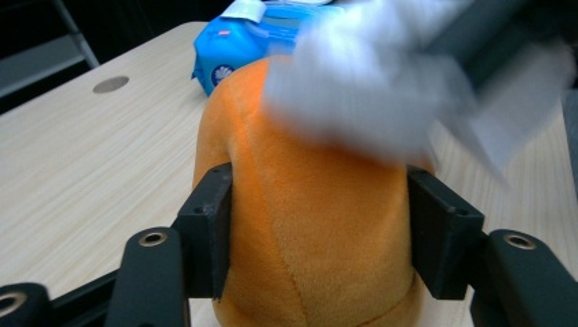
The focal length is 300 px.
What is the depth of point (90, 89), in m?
0.413
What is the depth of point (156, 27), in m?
1.377
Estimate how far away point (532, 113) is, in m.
0.085
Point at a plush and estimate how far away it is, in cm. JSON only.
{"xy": [322, 273], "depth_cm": 7.5}
